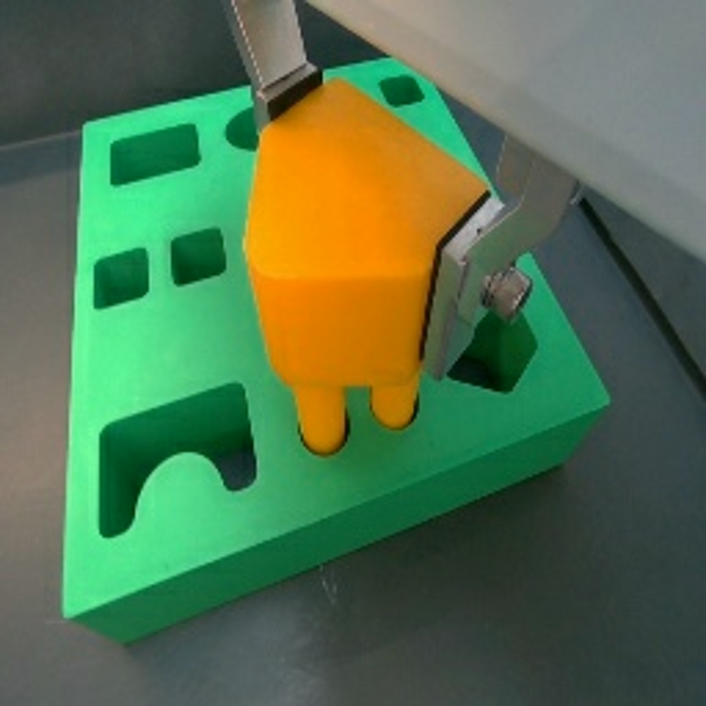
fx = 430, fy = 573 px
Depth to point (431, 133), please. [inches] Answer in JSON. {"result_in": 10.8}
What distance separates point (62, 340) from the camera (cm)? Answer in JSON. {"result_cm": 26.0}
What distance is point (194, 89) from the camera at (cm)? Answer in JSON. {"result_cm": 36.8}
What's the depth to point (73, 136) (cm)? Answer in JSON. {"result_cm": 34.7}
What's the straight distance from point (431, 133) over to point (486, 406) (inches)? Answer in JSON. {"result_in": 5.9}
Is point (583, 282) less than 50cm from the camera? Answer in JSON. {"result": true}
